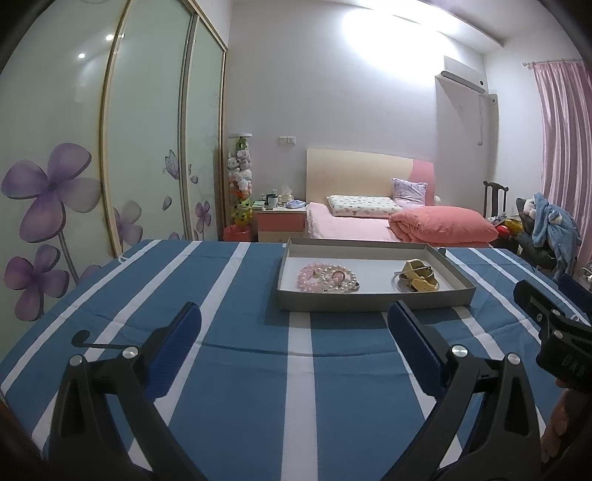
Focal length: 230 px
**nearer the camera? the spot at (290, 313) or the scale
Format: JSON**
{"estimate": null}

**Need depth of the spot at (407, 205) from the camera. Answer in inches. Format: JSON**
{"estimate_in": 79.8}

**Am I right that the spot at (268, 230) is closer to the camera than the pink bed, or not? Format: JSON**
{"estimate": false}

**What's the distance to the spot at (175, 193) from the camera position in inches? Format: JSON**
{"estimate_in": 53.5}

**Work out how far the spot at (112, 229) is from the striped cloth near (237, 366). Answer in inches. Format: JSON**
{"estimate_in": 34.5}

